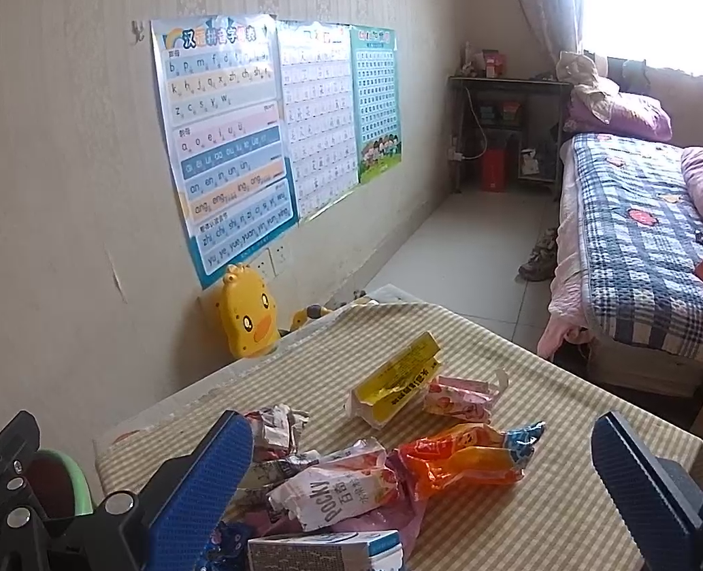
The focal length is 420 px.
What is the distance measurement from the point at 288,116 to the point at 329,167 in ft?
0.89

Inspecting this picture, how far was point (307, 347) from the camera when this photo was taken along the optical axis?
0.59 m

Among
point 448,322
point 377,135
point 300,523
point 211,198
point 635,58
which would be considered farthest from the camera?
point 635,58

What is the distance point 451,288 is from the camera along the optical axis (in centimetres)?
156.5

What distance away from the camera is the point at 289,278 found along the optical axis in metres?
1.20

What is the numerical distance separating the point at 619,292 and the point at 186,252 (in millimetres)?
817

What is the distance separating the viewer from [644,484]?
0.07 metres

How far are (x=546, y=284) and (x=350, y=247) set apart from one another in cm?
75.4

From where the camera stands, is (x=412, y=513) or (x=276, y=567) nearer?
(x=276, y=567)

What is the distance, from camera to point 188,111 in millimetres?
773

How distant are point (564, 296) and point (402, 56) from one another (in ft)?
4.71

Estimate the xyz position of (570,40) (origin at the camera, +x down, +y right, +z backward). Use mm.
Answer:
(-1529, 1257, -1977)

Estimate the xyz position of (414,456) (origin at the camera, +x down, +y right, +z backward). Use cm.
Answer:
(15.0, 5.2, -34.5)

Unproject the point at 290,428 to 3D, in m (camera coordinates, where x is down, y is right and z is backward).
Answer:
(0.145, -0.066, -0.411)

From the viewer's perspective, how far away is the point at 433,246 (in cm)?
187.5

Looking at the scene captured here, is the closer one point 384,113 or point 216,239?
point 216,239

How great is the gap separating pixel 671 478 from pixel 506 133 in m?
2.68

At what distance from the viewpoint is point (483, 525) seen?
0.32 m

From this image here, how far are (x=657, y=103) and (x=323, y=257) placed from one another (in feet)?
6.81

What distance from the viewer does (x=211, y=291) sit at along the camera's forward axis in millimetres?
934

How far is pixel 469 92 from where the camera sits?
2.26 metres

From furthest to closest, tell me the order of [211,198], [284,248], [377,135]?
[377,135] > [284,248] > [211,198]

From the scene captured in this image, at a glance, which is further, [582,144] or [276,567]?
[582,144]
